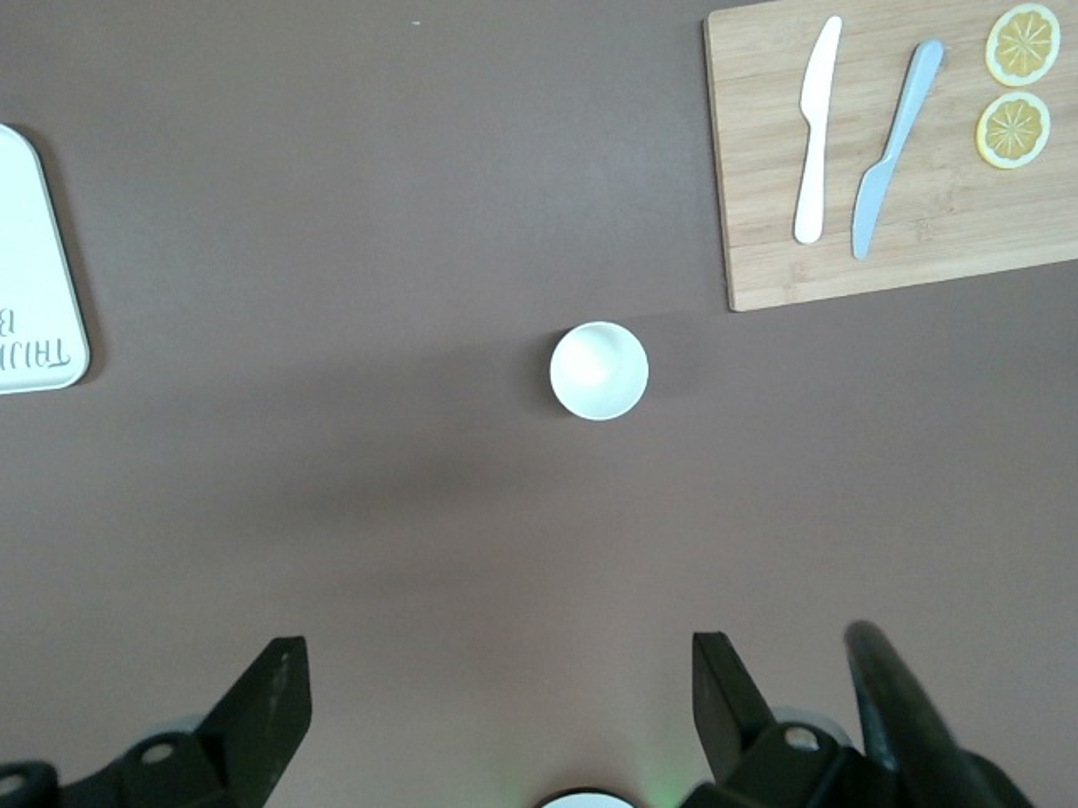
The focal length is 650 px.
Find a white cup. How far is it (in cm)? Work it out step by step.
Pixel: (597, 362)
Edge pixels: (598, 322), (598, 419)
Size in the image = 419 - 322 = 97 px
Physical size ≈ 7.7 cm
Distance = focal length * physical size / size in the image = 650 * 7.7 / 97 = 51.6 cm
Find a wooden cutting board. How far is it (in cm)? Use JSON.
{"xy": [960, 217], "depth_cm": 54.7}
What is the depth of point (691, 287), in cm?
57.2
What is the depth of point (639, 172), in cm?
54.9
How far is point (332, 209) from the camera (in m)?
0.55
